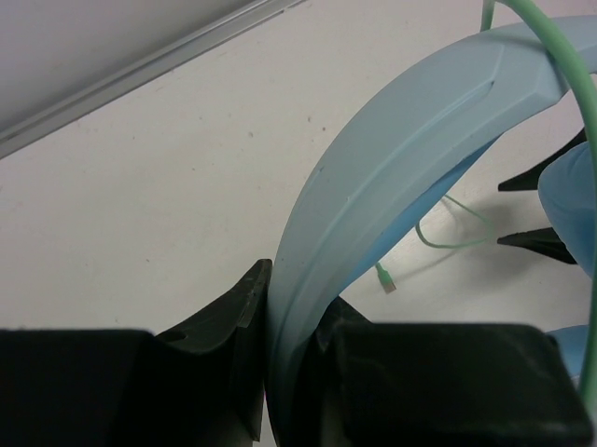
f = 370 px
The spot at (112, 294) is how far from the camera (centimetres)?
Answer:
Looking through the camera, the spot at (112, 294) is about 50.3 centimetres away.
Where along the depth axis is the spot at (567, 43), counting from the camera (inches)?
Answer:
From where the picture was taken, the spot at (567, 43) is about 2.9 inches away.
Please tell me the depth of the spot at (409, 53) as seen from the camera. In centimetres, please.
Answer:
The distance from the camera to the spot at (409, 53) is 54.9 centimetres.
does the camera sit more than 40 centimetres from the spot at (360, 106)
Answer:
yes
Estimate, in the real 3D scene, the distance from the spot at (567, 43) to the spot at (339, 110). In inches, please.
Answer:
The distance separating the spot at (567, 43) and the spot at (339, 110) is roughly 19.1 inches.
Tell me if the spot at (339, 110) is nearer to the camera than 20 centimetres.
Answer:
no
